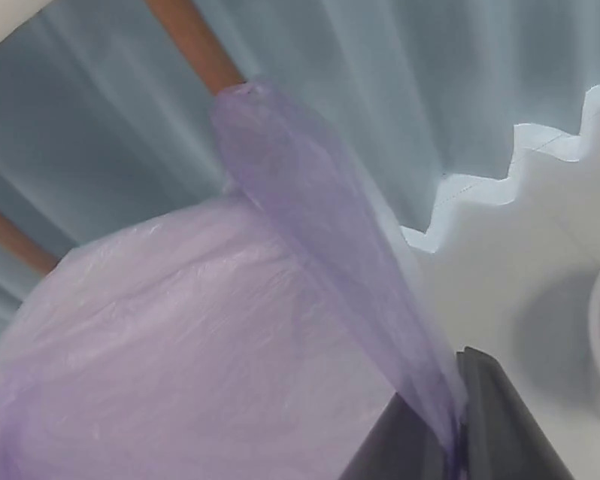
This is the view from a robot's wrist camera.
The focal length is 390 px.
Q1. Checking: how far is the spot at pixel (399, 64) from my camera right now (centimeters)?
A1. around 50 centimeters

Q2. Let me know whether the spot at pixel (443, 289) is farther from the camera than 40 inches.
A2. nope

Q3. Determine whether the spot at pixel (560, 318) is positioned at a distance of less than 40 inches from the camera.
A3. yep

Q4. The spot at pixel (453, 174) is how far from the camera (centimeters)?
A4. around 69 centimeters

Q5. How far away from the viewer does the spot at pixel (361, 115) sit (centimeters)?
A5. around 50 centimeters

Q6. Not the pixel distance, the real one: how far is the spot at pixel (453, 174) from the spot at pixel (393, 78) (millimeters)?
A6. around 269 millimeters

